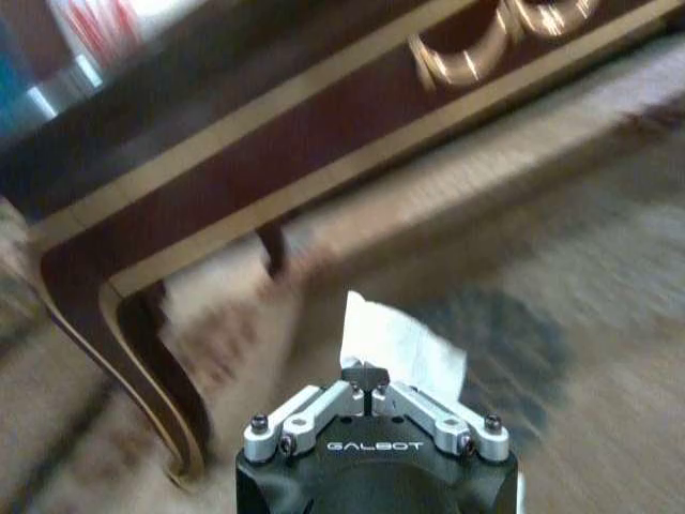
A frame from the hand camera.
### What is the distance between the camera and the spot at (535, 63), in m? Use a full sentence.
From the viewpoint of this photo, the spot at (535, 63) is 0.410 m away.

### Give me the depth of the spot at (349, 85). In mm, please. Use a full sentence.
The spot at (349, 85) has a depth from the camera of 405 mm.

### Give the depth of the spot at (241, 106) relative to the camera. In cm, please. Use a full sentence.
Looking through the camera, the spot at (241, 106) is about 41.2 cm away.

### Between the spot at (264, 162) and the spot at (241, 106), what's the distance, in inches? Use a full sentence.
A string stretched from the spot at (264, 162) to the spot at (241, 106) would measure 2.2 in.

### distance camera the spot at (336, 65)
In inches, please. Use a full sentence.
The camera is separated from the spot at (336, 65) by 15.6 in.

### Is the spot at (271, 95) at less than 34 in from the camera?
yes

